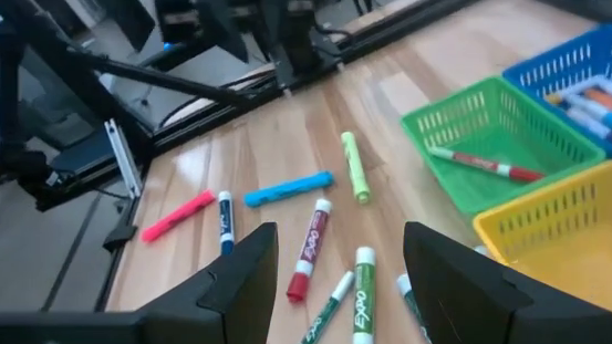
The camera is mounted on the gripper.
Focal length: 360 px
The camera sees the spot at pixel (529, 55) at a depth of 0.463 metres.
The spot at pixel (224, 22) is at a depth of 0.385 metres.
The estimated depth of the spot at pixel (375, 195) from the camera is 0.405 metres.
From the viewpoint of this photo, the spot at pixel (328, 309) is 0.323 metres away.
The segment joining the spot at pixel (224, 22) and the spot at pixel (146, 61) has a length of 0.786 metres.
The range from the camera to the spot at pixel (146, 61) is 1.053 metres.
